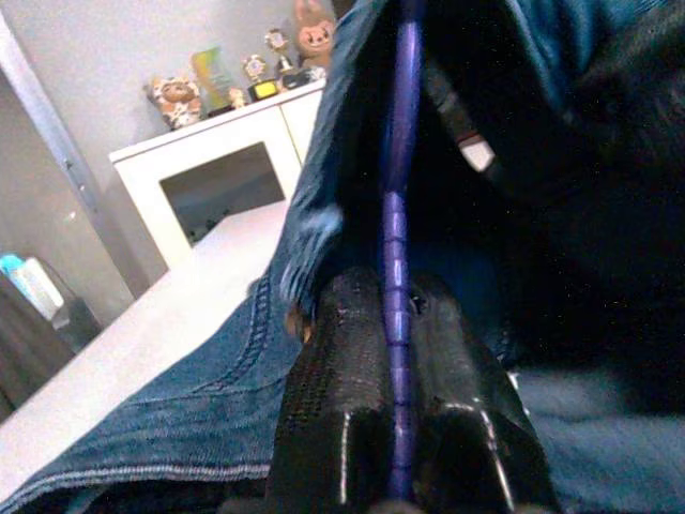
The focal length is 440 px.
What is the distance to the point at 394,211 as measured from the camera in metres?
0.082

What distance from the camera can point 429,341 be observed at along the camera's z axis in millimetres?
67

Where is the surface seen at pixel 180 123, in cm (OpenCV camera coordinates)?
(-43.0, -34.6, 110.3)

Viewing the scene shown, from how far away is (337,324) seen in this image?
0.069 metres

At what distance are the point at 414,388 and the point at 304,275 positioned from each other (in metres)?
0.035

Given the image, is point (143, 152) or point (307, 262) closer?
point (307, 262)

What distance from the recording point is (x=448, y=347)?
0.214 ft

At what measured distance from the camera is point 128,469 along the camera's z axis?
0.387 feet

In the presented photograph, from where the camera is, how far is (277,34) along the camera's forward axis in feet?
3.815

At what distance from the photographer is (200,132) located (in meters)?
0.909

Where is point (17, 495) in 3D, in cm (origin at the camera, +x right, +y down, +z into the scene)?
(-9.2, 6.6, 12.0)

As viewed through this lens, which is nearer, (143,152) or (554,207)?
(554,207)

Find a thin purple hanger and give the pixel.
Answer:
[398, 237]

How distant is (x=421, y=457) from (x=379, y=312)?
0.023 metres

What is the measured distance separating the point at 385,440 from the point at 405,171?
0.050 metres

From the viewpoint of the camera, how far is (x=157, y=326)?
0.465 metres

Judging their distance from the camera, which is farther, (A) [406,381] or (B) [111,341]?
(B) [111,341]

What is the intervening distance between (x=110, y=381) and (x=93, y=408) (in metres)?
0.036
